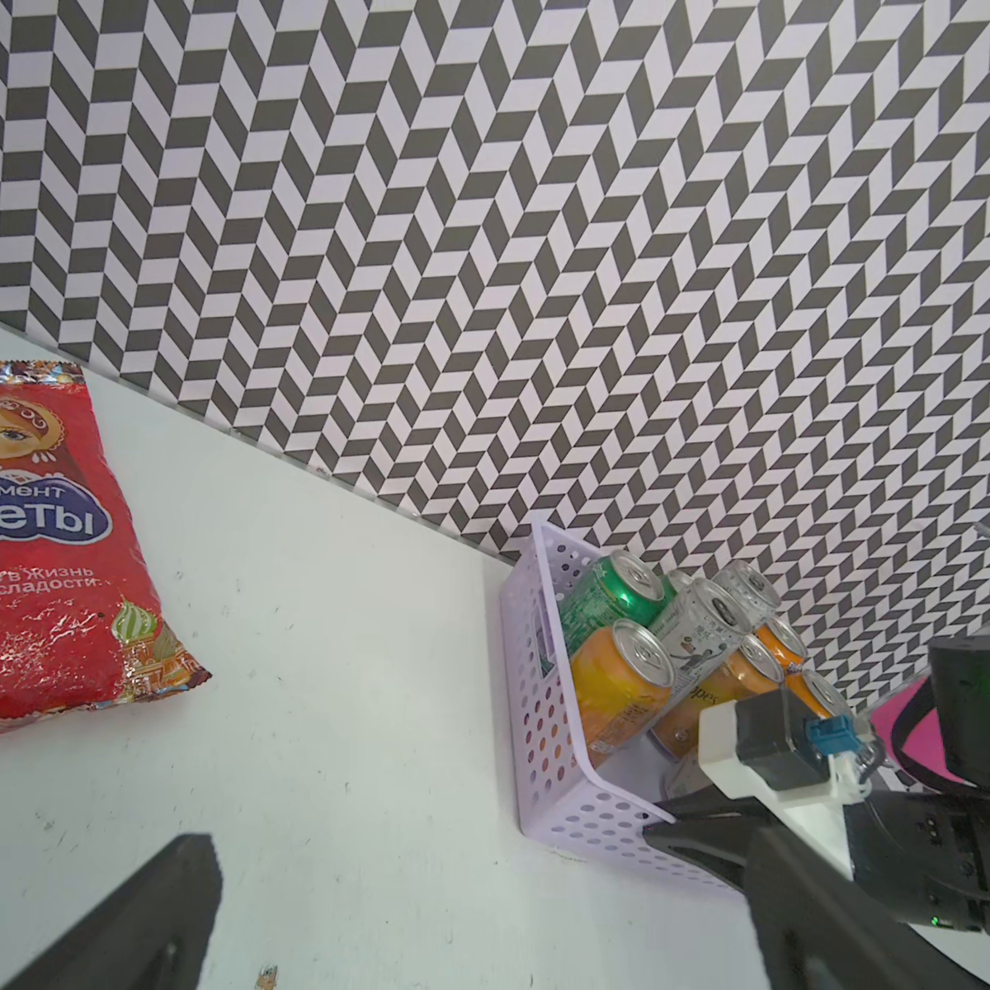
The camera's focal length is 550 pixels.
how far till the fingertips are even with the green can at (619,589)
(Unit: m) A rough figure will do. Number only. 0.33
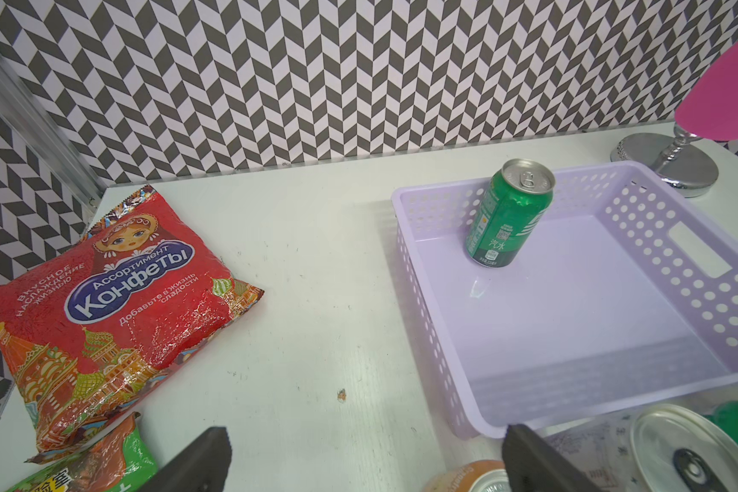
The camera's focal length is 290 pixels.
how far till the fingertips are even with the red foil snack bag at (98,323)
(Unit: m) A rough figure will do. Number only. 0.18
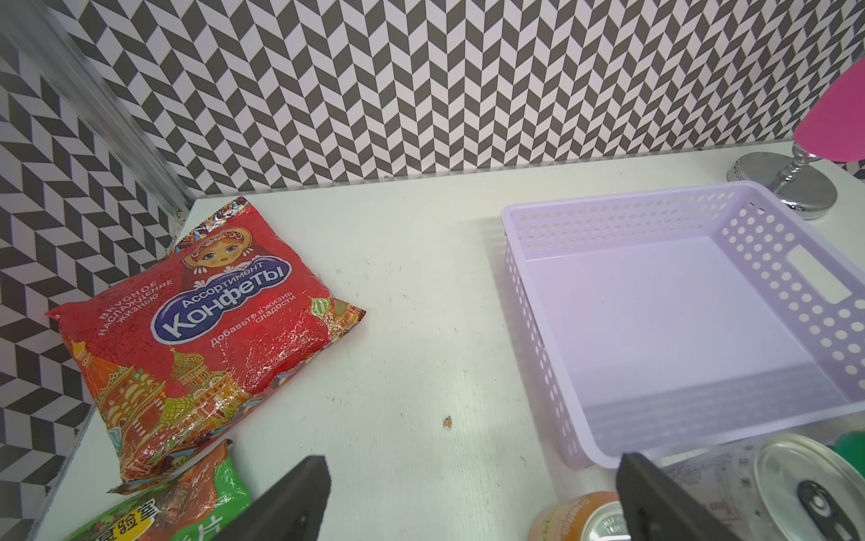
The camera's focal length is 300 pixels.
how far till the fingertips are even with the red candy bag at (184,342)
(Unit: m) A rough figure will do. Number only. 0.18
